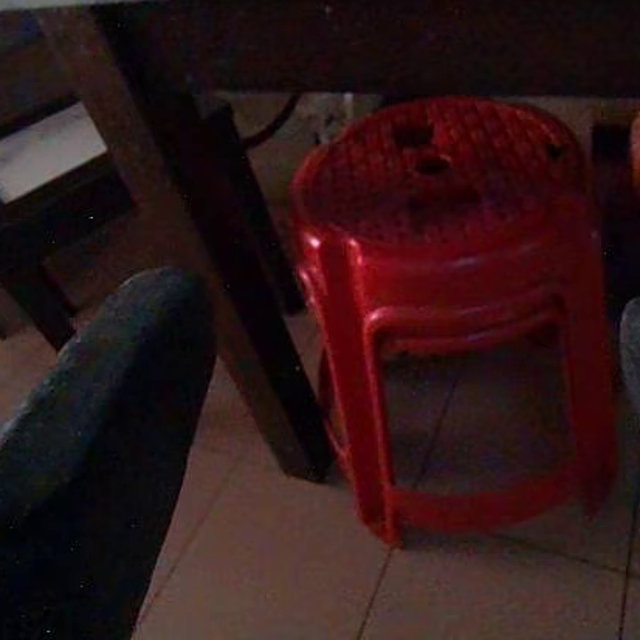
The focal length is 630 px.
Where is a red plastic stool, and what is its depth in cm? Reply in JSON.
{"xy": [448, 299], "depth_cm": 53.8}
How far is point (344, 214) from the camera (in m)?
0.586
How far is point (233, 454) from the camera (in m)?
0.956
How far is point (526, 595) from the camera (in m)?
0.745
